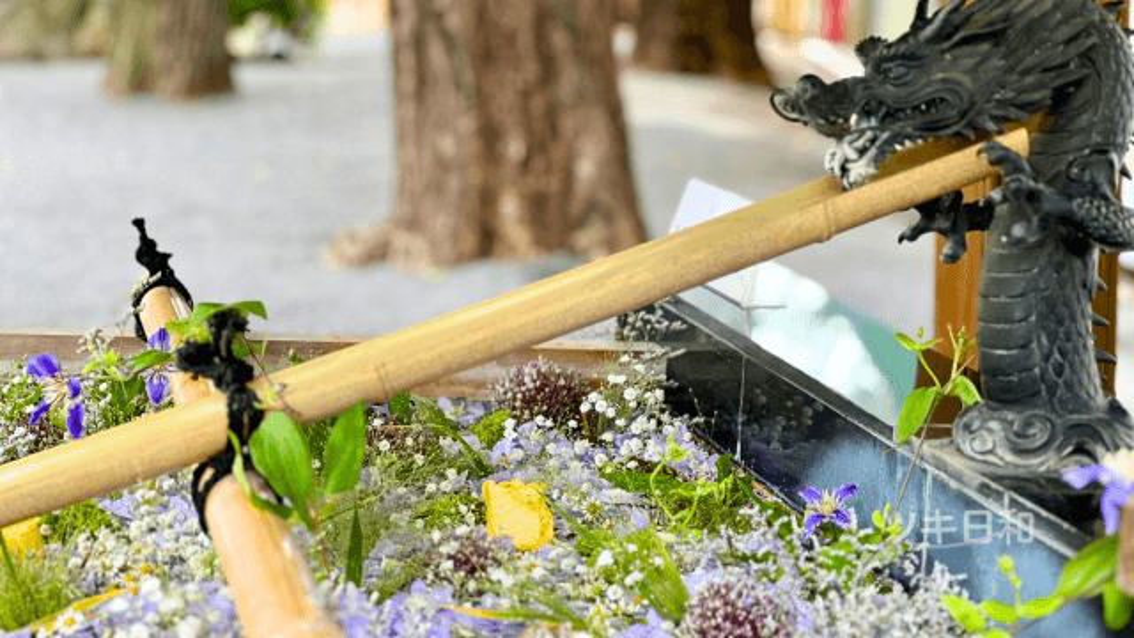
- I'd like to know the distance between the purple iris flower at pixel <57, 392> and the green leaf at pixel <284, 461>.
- Close to 39.9 cm.
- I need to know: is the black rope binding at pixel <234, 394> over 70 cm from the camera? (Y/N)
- Y
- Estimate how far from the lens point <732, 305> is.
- I'd estimate 164.8 cm.
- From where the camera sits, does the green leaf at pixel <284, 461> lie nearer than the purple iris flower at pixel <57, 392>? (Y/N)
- Y
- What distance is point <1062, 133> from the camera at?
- Around 118.6 cm.
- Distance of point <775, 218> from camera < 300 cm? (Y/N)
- Y
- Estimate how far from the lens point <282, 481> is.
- Approximately 115.4 cm.
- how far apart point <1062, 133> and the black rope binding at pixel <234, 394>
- Roughly 68.3 cm in a straight line.
